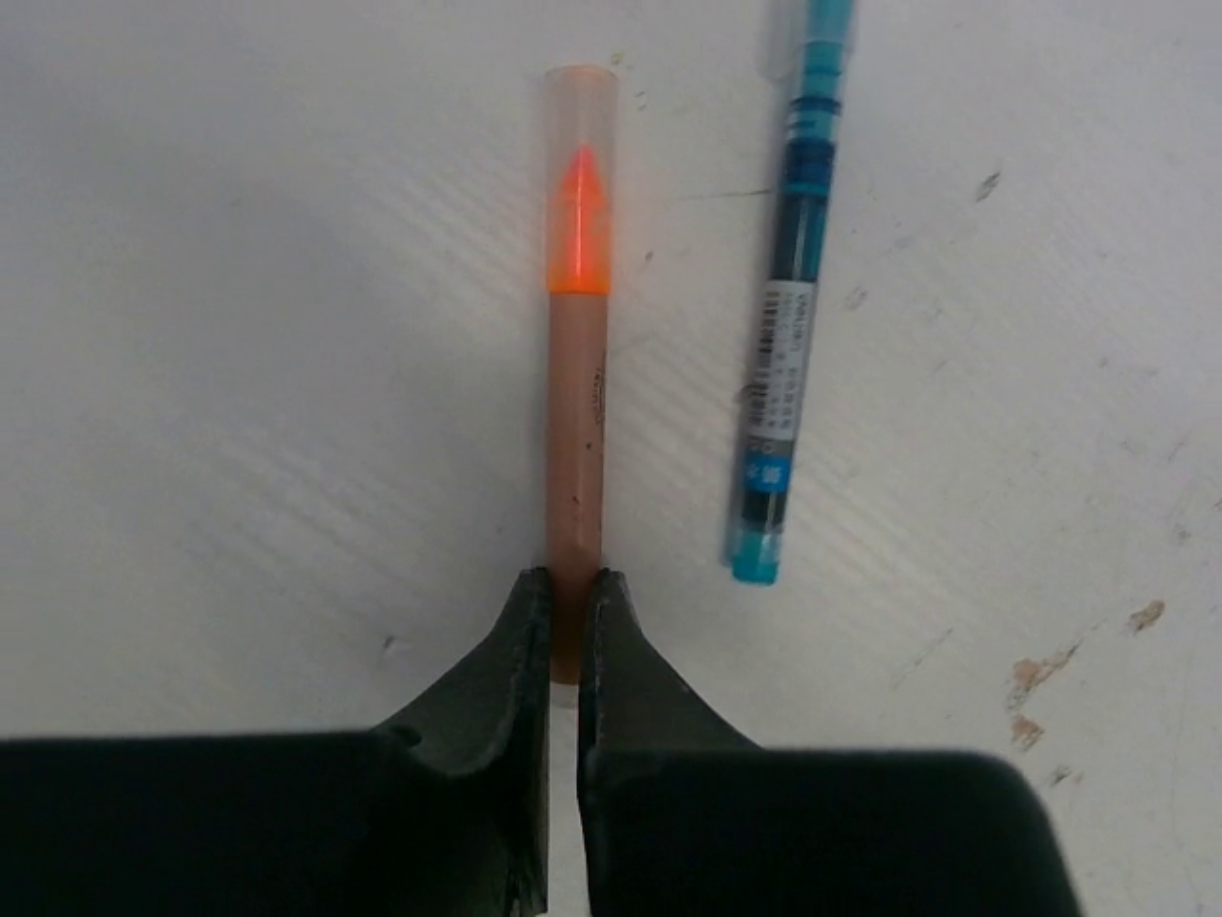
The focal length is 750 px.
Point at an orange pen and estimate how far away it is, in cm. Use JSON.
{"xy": [583, 94], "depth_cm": 13.9}
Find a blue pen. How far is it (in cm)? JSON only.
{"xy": [783, 354], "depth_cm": 14.1}
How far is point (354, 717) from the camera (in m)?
0.15
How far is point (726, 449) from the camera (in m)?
0.15
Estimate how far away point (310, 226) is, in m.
0.14
